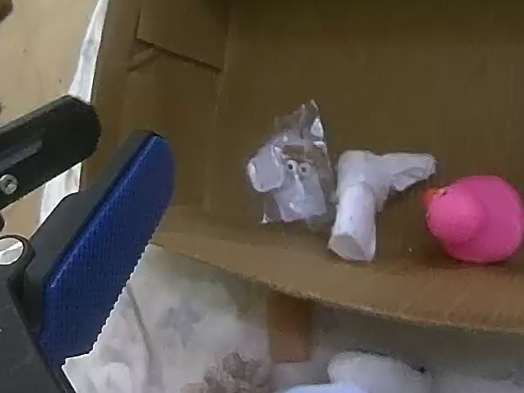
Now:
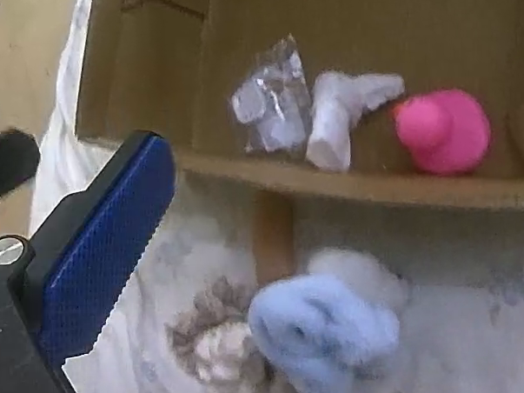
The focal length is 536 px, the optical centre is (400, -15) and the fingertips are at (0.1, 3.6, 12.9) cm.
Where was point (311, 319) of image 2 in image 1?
out of view
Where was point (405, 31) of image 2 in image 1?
[438, 104]
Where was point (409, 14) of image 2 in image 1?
[444, 86]
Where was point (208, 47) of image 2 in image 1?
[223, 105]
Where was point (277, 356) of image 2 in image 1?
out of view
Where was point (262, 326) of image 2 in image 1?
out of view
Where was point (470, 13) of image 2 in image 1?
[510, 89]
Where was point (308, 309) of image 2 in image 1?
out of view
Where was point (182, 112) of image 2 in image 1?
[193, 173]
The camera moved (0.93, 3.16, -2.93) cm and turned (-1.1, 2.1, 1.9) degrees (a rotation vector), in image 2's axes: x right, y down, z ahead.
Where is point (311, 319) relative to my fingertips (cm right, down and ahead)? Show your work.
Match in image 1: out of view, so can't triangulate
Depth by eye ≈ 17.4 cm
Right of the camera ≈ -3.4 cm
Down from the camera ≈ 12.8 cm
From the fingertips = (right, down, depth) - fingertips = (-3.4, 12.8, 17.4) - (0.1, 3.6, 12.9) = (-3.5, 9.2, 4.5) cm
Between the fingers? no
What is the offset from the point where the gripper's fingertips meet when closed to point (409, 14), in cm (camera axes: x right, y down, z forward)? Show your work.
Match in image 1: (444, 86)
Lens distortion: small
Corrected for the turn = (444, 86) rotated by (1.1, -2.1, -1.9) degrees = (427, 74)
Parallax in y = 74 - 14 = 60 px
Pixels from centre = 74 - (-15) = 89 px
Depth = (focal length * move down - pixels from centre * move ahead) / parallax = (536 * 3.16 - 89 * (-2.93)) / 60 = (1693.76 - (-260.77)) / 60 = 1954.53 / 60 = 32.6 cm
Right of the camera = (x - centre x) * depth / focal length = (409 - 400) * 32.6 / 536 = 0.5 cm
Down from the camera = (y - centre y) * depth / focal length = (14 - (-15)) * 32.6 / 536 = 1.8 cm
From the fingertips = (right, down, depth) - fingertips = (0.5, 1.8, 32.6) - (0.1, 3.6, 12.9) = (0.4, -1.8, 19.7) cm
Between the fingers? no
